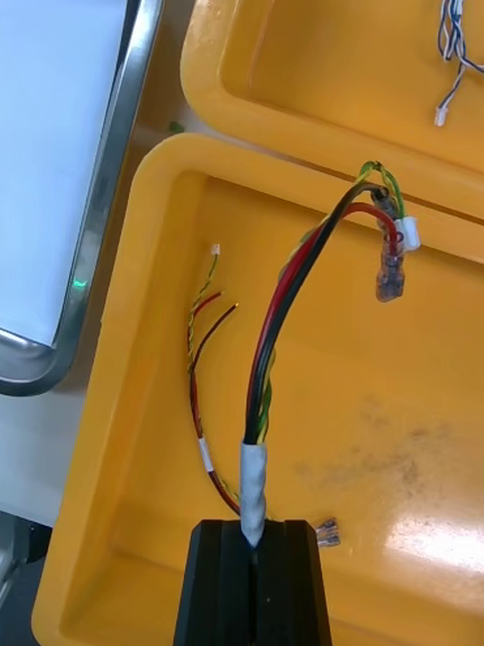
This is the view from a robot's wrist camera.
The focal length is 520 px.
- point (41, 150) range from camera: 27cm
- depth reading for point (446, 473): 32cm
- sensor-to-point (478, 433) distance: 31cm
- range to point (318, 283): 28cm
